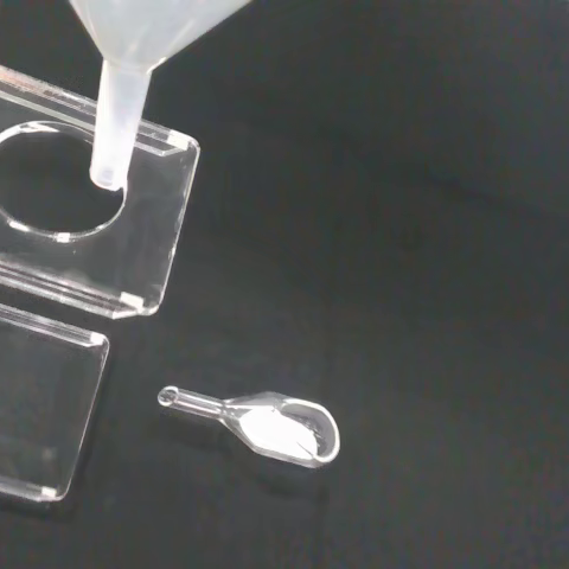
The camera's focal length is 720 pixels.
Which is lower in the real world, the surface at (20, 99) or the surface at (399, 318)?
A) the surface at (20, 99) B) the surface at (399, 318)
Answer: B) the surface at (399, 318)
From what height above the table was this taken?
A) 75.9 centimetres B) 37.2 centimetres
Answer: B) 37.2 centimetres
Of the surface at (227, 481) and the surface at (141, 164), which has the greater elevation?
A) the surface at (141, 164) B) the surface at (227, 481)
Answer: A) the surface at (141, 164)
